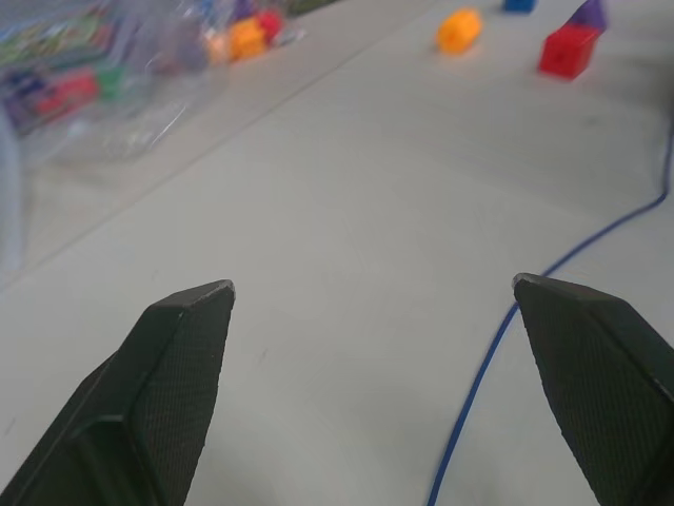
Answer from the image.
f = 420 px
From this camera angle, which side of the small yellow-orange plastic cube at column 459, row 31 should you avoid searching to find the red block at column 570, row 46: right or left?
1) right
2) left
2

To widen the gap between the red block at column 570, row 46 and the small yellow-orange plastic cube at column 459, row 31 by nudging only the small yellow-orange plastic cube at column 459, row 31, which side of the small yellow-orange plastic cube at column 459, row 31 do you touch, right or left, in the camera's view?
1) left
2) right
2

